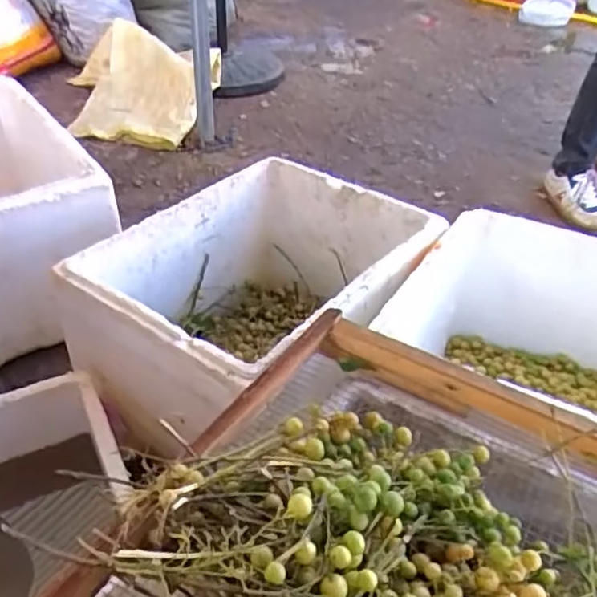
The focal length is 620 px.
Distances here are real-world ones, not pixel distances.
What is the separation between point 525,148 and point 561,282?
724 millimetres

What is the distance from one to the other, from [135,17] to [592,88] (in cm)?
161.4

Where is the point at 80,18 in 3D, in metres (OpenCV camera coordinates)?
(-0.714, -0.919, 2.035)

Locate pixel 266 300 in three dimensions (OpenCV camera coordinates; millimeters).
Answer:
(-59, 4, 1124)

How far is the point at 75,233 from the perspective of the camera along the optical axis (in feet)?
3.28

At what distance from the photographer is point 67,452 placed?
888mm

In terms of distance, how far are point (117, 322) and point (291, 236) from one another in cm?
46.2

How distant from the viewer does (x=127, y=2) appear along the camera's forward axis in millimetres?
2172

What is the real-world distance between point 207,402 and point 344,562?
1.229 feet

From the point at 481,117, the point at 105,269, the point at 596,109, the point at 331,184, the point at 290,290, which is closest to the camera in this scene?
the point at 105,269

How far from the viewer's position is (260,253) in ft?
3.91

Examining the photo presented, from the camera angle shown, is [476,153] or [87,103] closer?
[476,153]

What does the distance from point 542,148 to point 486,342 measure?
78.0 cm

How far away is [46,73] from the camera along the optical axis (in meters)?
2.01

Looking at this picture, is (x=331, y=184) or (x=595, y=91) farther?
(x=595, y=91)

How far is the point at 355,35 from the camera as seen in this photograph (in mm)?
2472

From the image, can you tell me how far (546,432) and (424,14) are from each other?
2.23 metres

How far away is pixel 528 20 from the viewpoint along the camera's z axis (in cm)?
242.8

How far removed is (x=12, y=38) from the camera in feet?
6.68

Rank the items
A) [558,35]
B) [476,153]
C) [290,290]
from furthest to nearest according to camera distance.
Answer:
[558,35] > [476,153] > [290,290]

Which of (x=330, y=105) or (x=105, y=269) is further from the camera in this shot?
(x=330, y=105)

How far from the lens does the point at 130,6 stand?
2.21 meters

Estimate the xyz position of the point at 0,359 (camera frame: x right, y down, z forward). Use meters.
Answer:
(-0.516, 0.105, 1.075)
